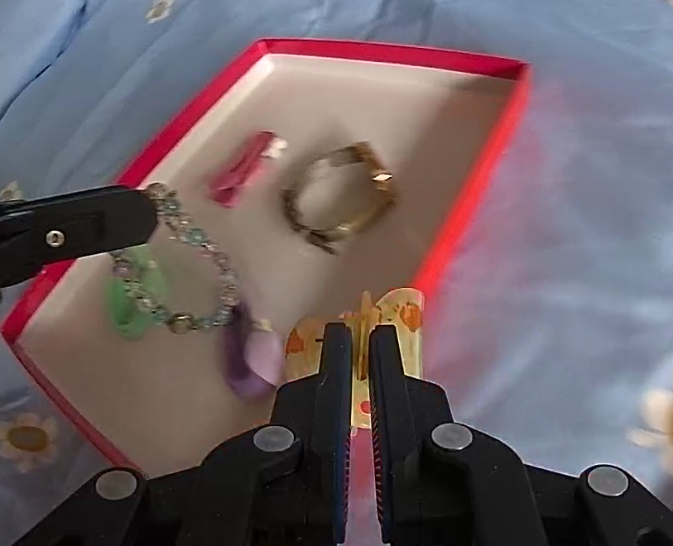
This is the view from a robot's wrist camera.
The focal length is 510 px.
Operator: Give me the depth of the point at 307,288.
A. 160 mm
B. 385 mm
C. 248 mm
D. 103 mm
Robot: C
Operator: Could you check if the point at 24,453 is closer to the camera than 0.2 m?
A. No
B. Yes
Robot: A
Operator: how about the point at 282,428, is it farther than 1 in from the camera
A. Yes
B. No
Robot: A
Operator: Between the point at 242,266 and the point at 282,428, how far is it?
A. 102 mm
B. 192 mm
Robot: B
